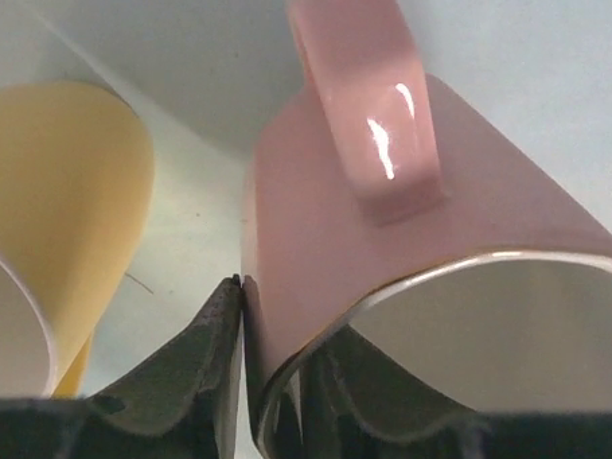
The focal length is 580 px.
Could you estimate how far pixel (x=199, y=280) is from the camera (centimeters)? 25.8 centimeters
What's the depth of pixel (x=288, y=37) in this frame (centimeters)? 19.5 centimeters
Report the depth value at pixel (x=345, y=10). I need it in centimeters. 9.7 centimeters
